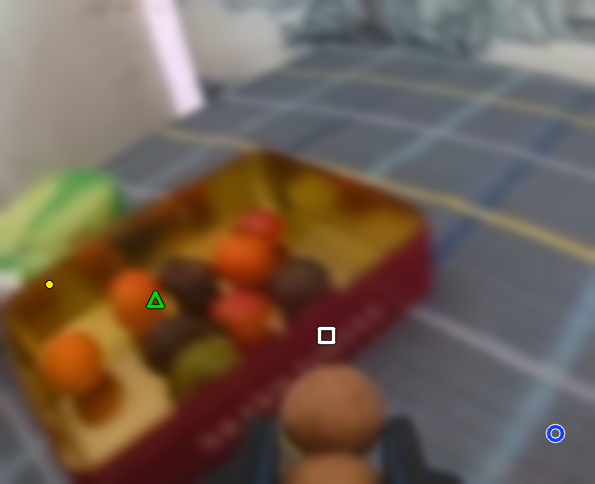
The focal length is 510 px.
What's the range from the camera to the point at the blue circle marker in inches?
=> 8.4
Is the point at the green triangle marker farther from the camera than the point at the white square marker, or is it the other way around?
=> point at the green triangle marker
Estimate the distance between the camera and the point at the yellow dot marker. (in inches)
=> 13.0
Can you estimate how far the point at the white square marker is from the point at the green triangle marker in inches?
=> 4.7
